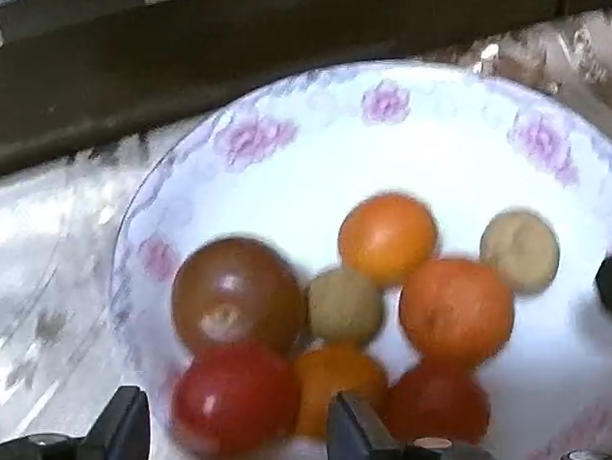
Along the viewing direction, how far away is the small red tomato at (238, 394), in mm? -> Looks like 181 mm.
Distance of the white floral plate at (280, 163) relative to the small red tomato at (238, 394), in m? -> It's about 0.117 m.
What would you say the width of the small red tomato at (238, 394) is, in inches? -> 1.4 in or so.
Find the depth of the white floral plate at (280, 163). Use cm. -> Around 27.4 cm.
